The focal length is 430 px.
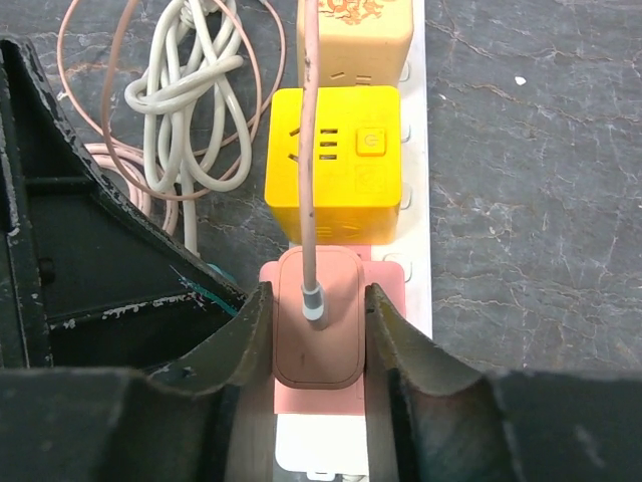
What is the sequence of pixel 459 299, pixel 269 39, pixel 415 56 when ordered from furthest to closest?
pixel 269 39 > pixel 415 56 > pixel 459 299

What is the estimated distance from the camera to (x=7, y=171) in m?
0.106

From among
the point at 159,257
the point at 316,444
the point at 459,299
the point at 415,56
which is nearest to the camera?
the point at 159,257

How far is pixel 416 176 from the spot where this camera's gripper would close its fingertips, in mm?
125

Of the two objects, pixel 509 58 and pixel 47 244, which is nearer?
pixel 47 244

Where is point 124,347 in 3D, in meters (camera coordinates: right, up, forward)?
(-0.059, -0.032, 0.132)

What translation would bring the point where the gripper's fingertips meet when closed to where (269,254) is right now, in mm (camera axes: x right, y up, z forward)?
(-32, 9, 121)

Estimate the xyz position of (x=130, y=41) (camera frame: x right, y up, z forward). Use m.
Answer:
(-0.142, 0.149, 0.324)

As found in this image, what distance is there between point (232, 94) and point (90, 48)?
0.132 m

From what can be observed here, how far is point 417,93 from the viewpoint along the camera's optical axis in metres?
0.273

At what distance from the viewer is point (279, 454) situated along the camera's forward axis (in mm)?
220

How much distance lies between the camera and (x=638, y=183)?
10.61 inches

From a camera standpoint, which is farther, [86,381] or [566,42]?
[566,42]

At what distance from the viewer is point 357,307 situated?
13.0 centimetres

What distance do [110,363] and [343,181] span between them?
11.0 centimetres

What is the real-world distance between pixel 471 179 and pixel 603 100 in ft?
0.355

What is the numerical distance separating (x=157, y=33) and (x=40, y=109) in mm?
200

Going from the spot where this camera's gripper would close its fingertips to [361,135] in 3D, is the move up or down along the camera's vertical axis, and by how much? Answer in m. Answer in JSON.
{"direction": "up", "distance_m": 0.063}

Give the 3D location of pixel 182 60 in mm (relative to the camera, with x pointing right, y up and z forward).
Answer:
(-100, 130, 312)

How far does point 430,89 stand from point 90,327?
25.7 centimetres

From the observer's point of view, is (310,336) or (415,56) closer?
(310,336)

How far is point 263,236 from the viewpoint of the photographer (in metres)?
0.274

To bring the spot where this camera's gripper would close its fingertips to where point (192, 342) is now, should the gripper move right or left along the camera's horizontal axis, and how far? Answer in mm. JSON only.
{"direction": "left", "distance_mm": 44}

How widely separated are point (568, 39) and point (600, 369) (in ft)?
0.735

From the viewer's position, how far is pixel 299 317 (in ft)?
0.422

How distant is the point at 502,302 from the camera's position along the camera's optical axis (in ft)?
0.834

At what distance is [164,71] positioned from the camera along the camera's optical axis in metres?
0.287
